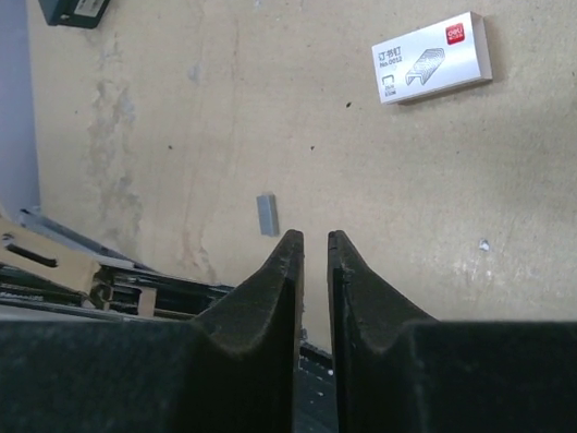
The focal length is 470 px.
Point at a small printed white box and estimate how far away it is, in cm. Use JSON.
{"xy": [434, 59], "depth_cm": 22.3}
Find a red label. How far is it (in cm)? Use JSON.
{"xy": [454, 32], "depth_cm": 21.5}
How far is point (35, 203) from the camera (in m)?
0.64
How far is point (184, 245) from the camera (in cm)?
40.6
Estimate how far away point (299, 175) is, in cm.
30.9
